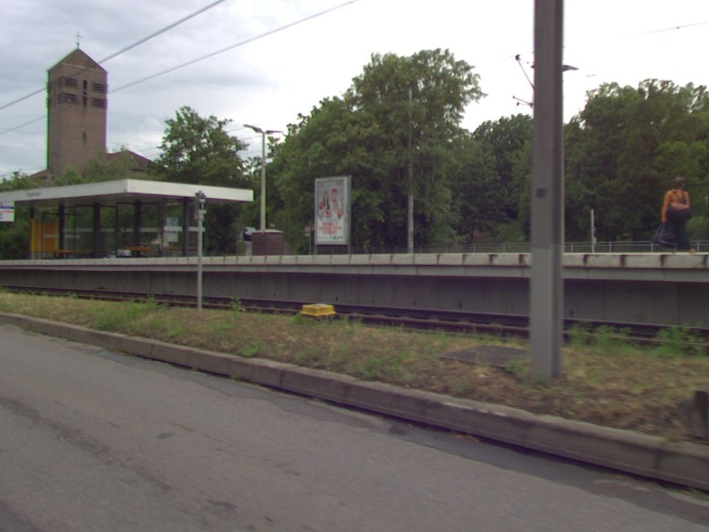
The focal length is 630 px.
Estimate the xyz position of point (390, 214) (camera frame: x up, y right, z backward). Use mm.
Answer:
(3385, 2487, -42304)

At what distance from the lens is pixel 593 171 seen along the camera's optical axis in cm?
5290

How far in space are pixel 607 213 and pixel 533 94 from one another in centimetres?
5151

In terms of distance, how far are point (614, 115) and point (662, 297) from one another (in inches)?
1898

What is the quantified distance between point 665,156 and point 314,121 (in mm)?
28954

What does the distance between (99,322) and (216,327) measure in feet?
11.0

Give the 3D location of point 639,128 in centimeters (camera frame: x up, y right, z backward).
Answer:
(1129, 2416, -5056)

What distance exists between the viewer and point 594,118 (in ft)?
185

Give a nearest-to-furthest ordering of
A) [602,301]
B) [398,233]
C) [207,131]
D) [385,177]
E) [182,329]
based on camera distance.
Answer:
1. [182,329]
2. [602,301]
3. [385,177]
4. [398,233]
5. [207,131]

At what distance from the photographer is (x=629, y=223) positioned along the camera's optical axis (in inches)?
1938

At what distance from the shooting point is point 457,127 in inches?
1854

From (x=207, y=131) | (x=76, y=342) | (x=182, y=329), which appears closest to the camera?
(x=182, y=329)

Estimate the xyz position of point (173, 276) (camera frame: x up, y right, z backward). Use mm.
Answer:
(-303, -5480, -20145)

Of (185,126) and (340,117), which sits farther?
(185,126)

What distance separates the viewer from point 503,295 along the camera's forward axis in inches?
450

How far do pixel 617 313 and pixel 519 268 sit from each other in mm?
1741

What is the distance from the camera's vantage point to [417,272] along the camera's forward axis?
12135mm

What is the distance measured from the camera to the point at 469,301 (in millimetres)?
11977

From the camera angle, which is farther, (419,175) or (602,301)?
(419,175)

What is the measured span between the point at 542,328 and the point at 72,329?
25.1 feet

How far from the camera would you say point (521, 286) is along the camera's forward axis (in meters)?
11.1

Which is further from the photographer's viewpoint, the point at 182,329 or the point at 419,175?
the point at 419,175

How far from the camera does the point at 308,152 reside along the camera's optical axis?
4102cm
